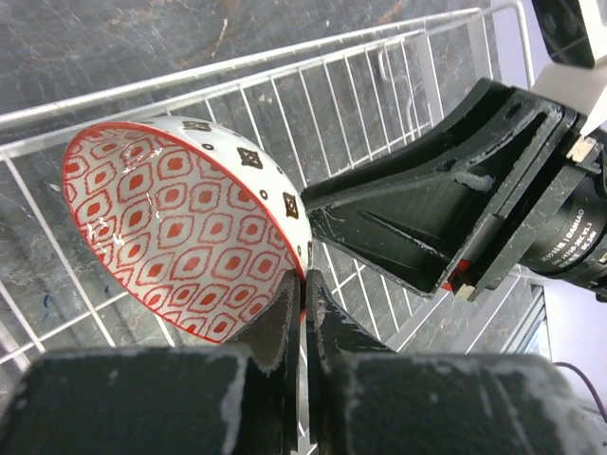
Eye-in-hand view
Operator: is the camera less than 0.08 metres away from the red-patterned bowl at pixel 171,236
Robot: No.
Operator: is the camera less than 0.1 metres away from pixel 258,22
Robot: No.
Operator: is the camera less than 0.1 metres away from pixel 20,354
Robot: No.
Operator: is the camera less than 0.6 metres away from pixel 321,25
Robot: Yes.
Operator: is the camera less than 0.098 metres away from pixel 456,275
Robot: No.
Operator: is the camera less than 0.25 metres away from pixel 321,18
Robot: No.
